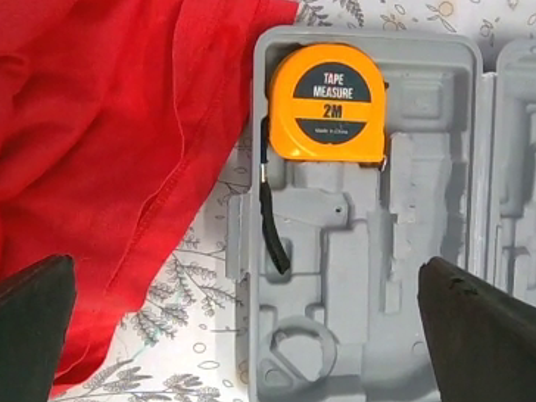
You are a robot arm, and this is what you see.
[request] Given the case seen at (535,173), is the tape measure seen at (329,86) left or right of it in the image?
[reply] left
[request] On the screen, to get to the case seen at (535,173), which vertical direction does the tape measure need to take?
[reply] down
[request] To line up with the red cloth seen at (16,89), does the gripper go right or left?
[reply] left
